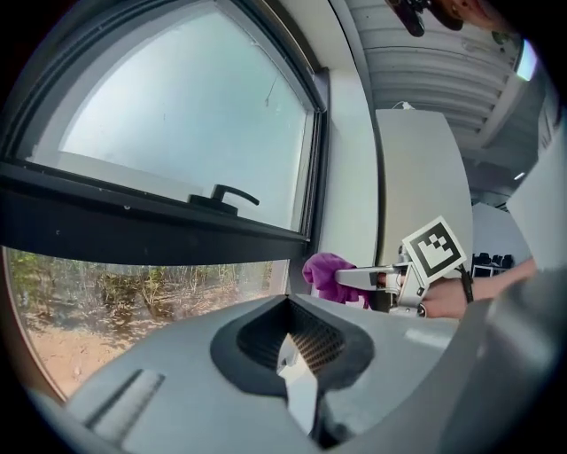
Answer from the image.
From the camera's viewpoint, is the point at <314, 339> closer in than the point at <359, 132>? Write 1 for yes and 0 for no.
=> 1
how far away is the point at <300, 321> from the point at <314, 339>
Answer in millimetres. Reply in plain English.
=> Around 16 mm.
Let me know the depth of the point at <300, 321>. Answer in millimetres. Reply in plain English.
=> Maybe 86 mm.
